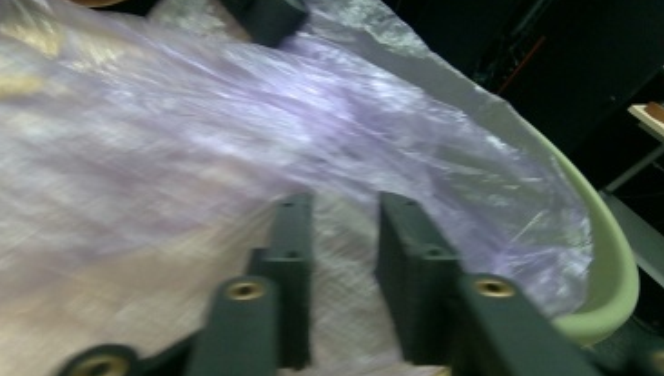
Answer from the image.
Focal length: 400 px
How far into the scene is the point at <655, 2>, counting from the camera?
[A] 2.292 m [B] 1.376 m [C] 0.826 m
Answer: B
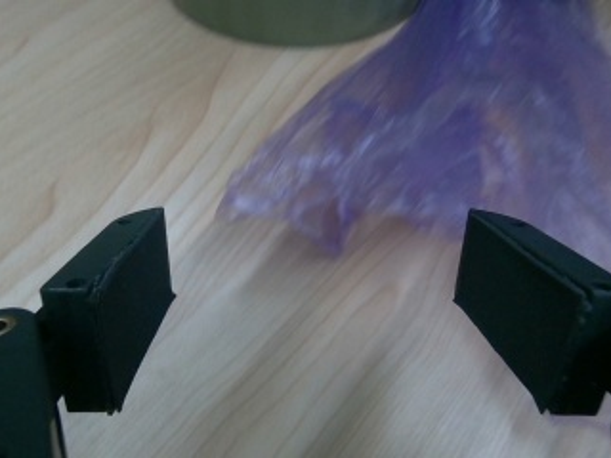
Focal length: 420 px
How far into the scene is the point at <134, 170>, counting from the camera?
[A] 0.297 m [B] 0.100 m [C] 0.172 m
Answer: C
